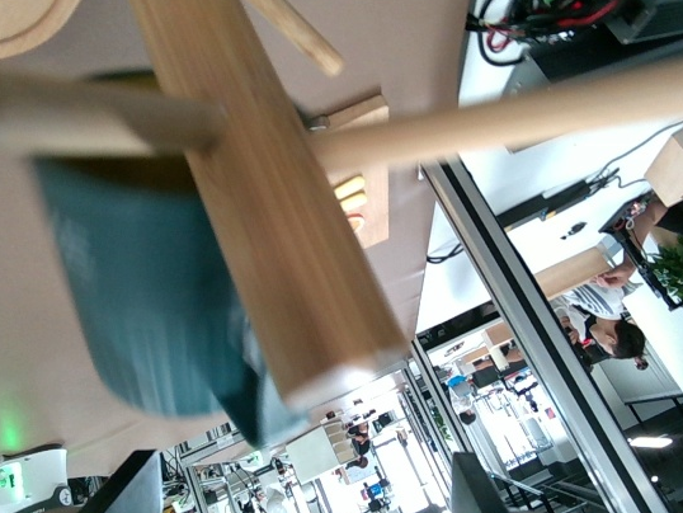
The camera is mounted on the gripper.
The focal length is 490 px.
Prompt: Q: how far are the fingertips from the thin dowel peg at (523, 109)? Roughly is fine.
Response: 0.13 meters

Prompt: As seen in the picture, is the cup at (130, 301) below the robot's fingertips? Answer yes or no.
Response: No

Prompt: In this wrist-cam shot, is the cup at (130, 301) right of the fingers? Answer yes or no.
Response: No

